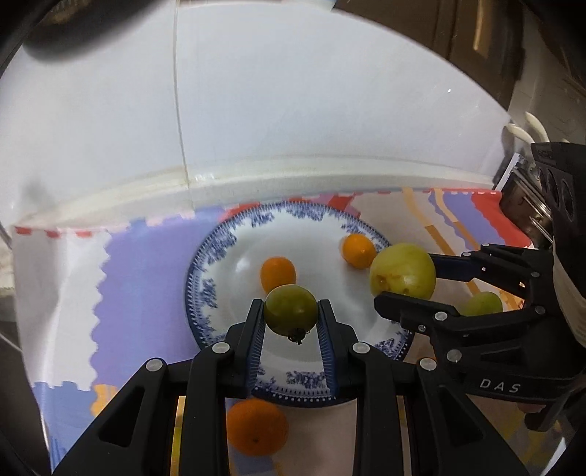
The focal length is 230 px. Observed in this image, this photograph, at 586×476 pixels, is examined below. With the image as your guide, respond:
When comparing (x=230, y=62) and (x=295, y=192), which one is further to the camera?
(x=295, y=192)

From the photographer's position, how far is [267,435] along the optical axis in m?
0.10

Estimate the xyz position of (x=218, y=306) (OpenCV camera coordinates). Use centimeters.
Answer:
(-6.0, 4.8, 17.9)

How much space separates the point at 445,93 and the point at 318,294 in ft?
1.12

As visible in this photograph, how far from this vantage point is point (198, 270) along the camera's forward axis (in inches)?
7.67

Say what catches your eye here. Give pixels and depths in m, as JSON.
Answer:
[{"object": "blue-and-white patterned plate", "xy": [215, 252], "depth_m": 0.213}, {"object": "orange", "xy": [256, 427], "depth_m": 0.100}, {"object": "small green fruit", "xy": [291, 309], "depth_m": 0.102}, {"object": "white tiled wall", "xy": [293, 109], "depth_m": 0.208}]

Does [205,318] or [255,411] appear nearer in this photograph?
[255,411]

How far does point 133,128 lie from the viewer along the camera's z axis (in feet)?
0.54

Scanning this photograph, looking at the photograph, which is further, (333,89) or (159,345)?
(333,89)

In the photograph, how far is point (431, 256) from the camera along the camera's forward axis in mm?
148

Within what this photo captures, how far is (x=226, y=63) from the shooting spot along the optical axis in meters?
0.15

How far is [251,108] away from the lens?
0.20 meters

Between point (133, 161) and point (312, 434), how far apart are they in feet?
1.01

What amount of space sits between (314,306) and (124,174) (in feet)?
0.81

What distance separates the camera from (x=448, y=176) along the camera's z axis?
13.58 inches

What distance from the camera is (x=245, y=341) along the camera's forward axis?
82 mm

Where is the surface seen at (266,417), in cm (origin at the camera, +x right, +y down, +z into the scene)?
(-1.4, 10.1, 10.6)

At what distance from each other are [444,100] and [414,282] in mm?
306
